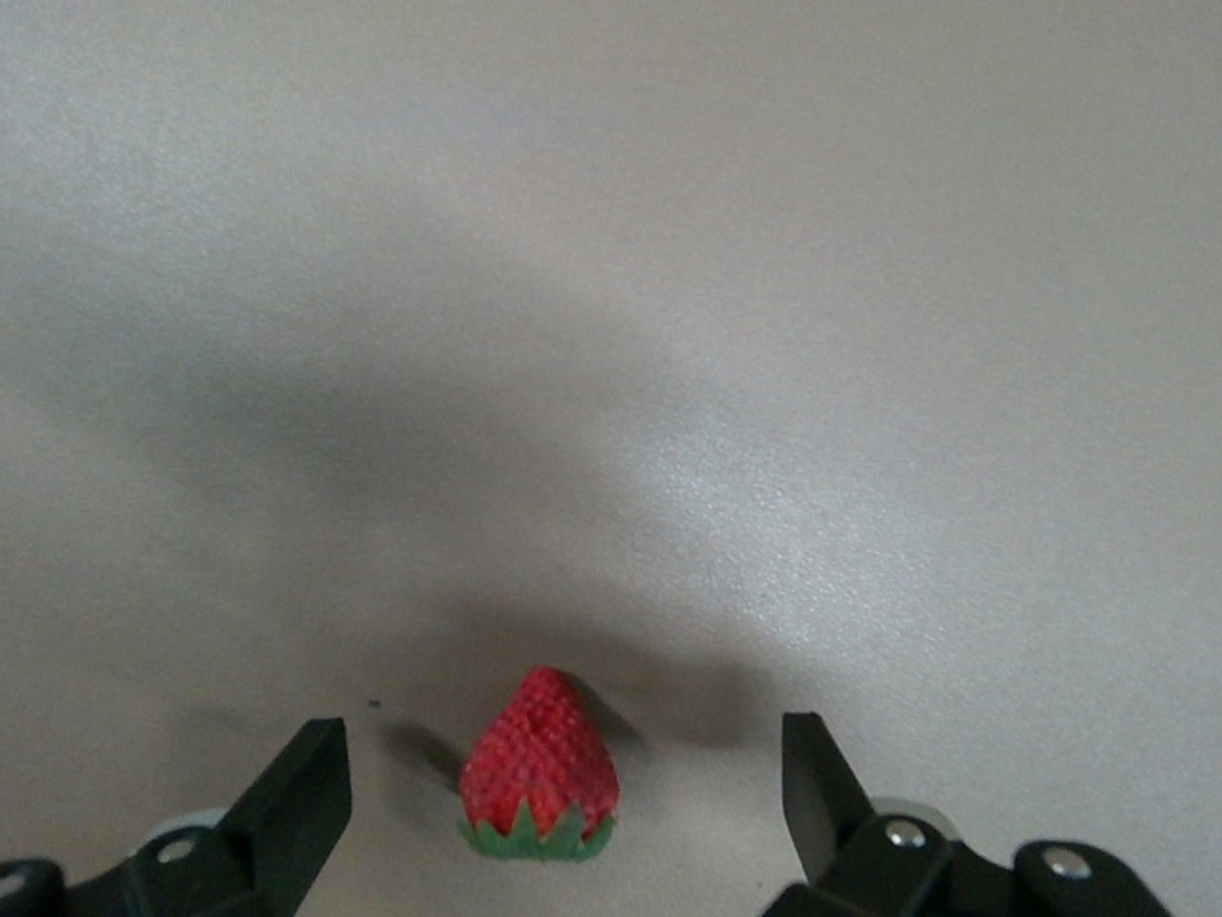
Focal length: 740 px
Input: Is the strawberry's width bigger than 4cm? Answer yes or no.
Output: No.
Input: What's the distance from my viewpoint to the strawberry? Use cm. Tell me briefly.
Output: Around 13.7cm.
